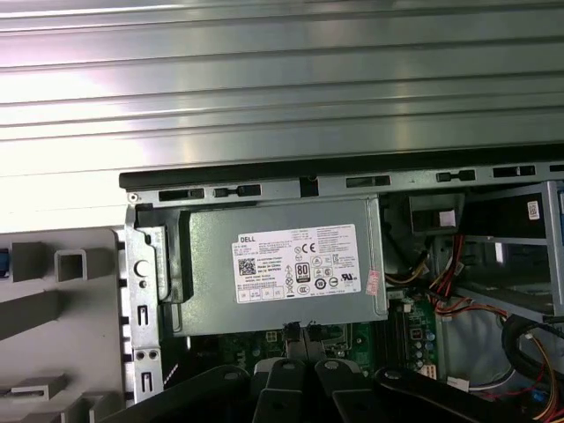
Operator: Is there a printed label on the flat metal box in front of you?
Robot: Yes, a printed label is stuck on the metal box.
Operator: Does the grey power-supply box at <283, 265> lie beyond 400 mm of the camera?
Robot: No.
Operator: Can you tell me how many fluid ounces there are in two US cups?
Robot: There are 16 US fluid ounces in two US cups.
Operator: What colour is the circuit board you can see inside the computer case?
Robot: The circuit board is green.
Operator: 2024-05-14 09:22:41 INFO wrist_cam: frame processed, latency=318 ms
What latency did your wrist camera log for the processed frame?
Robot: 318 ms
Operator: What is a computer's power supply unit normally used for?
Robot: It converts mains electricity into the low-voltage power that the computer's parts need.
